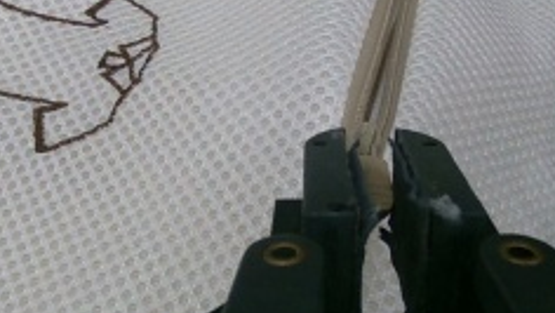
The depth of the beige zipper near (396, 20) is 178 mm.
The depth of point (403, 45) is 171 mm.
The depth of point (24, 241) is 155 mm.
The depth of point (121, 29) is 186 mm.
